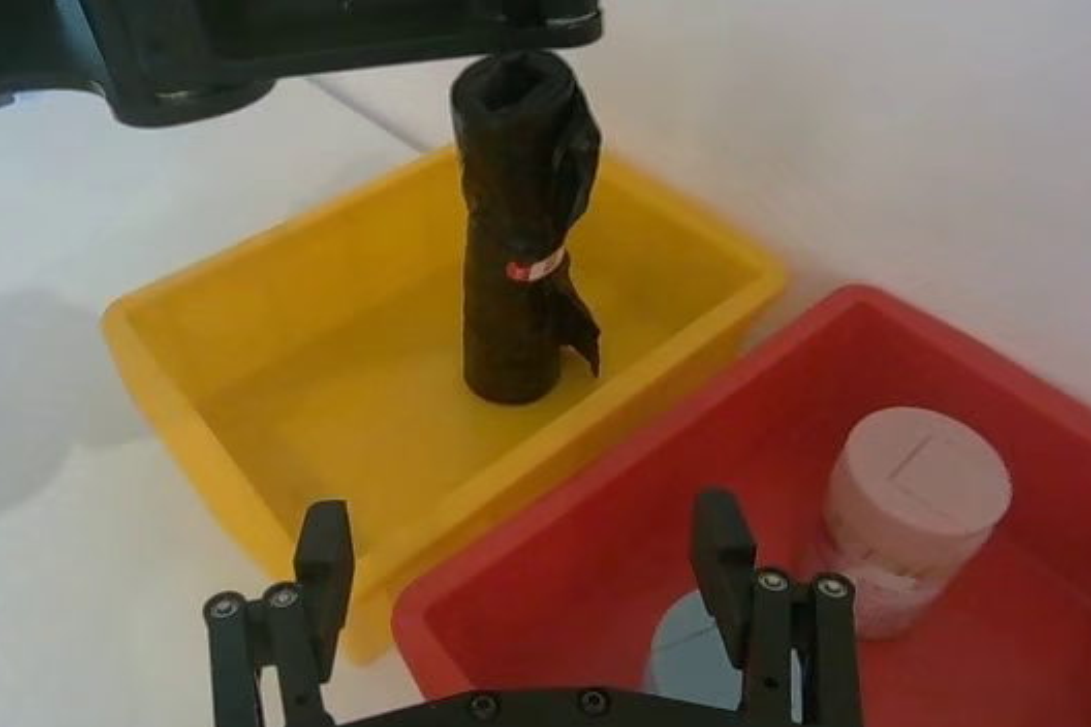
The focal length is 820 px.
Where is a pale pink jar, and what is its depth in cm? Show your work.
Pixel: (918, 500)
Endpoints: (836, 461), (960, 571)
Apparent span = √((960 − 836)² + (571 − 461)²) = 166 px
Actual span ≈ 5.1 cm
Distance = focal length × actual span / apparent span = 820 × 5.1 / 166 = 25.2 cm
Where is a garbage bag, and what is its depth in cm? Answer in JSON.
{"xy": [525, 244], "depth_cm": 30.7}
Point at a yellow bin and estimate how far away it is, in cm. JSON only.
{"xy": [261, 368], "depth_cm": 39.9}
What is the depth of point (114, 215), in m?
0.504
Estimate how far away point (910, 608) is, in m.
0.277
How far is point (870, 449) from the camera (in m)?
0.263
